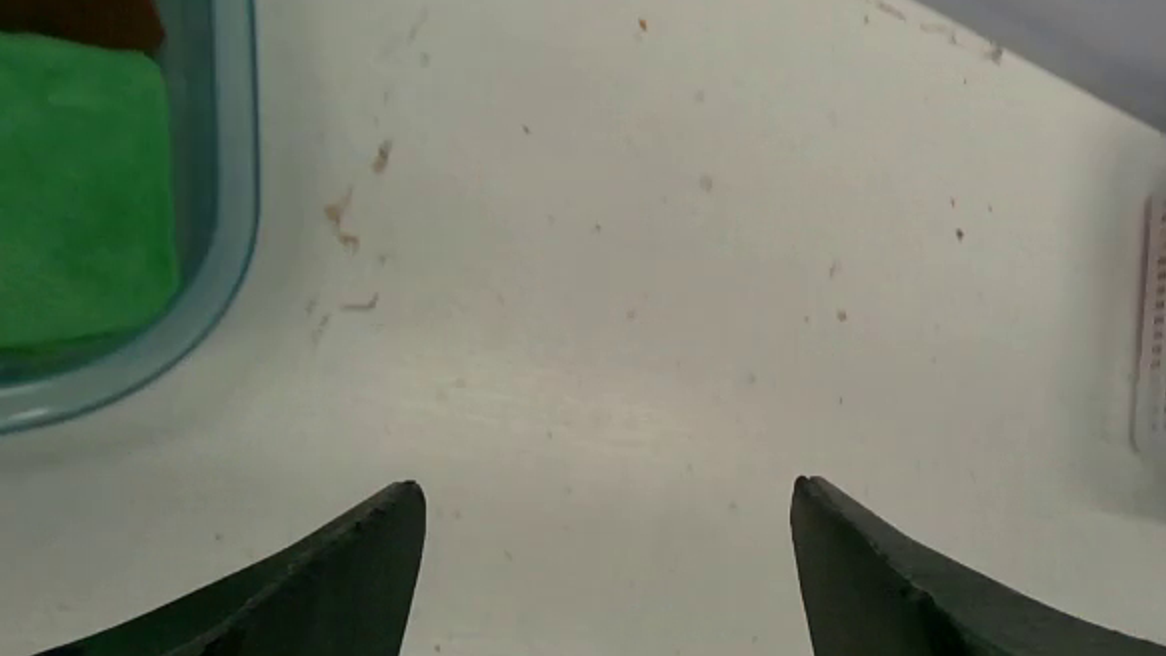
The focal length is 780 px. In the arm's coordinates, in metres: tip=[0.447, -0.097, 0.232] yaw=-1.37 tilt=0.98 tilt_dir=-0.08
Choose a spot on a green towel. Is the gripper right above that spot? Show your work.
Green towel: at (87, 187)
Spot straight below the gripper: (439, 454)
Error right in the picture ≈ -0.119 m
Error up in the picture ≈ 0.086 m
Picture right, in the arm's axes = (cos(yaw), sin(yaw)) = (cos(-1.37), sin(-1.37)) = (0.199, -0.980)
Picture up, in the arm's axes = (-sin(yaw), cos(yaw)) = (0.980, 0.199)
Move = error right * picture right + error up * picture up = -0.119 * (0.199, -0.980) + 0.086 * (0.980, 0.199) = (0.061, 0.134) m
Goal = tip + move = (0.447, -0.097) + (0.061, 0.134) = (0.508, 0.037) m
Length of the move = sqrt(0.061^2 + 0.134^2) = 0.147 m
Lined up (within 0.02 m)? 0.147 >= 0.02, so no
